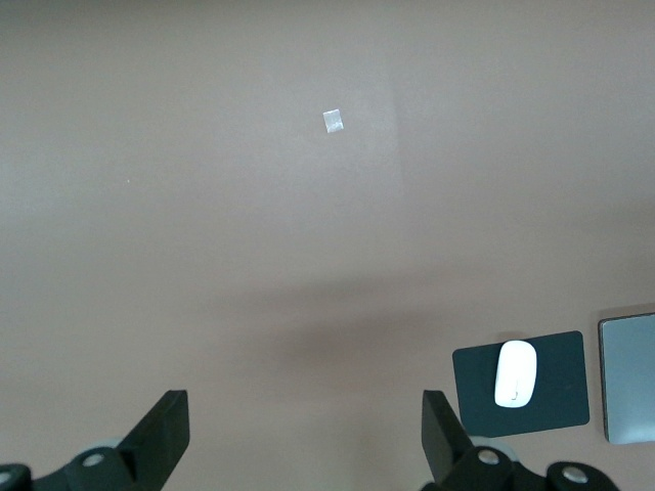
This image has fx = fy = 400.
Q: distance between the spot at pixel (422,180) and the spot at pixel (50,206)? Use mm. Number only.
576
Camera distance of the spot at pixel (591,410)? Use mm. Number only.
641
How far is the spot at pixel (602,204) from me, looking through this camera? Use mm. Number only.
589
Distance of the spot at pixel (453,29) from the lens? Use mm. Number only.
555
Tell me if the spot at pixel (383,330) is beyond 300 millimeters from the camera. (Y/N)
Y
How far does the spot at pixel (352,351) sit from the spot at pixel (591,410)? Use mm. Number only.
402
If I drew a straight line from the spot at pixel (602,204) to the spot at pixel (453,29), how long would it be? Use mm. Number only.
339
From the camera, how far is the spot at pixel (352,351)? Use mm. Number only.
640
